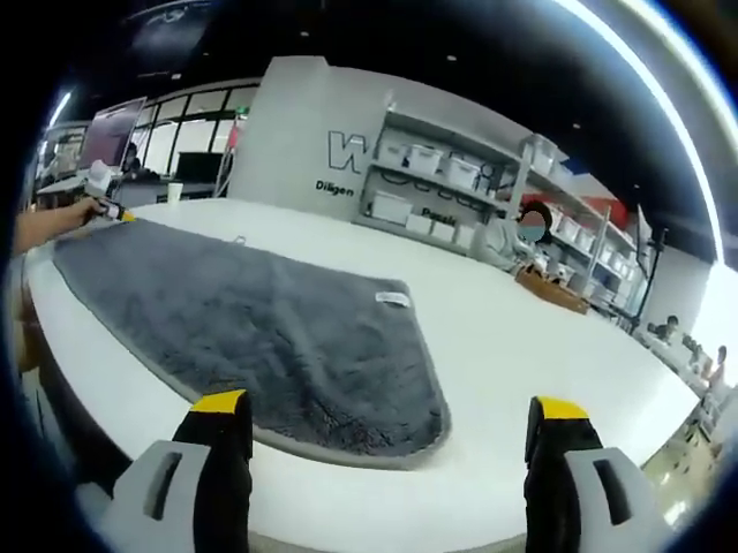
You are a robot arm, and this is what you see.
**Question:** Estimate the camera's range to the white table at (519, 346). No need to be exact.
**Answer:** The depth is 35cm.

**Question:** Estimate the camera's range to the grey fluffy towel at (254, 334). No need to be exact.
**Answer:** The depth is 20cm.

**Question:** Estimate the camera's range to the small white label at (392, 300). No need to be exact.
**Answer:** The depth is 36cm.

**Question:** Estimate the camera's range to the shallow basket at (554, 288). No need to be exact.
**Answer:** The depth is 82cm.

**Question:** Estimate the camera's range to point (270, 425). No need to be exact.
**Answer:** The depth is 13cm.

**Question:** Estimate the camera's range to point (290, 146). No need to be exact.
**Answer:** The depth is 241cm.

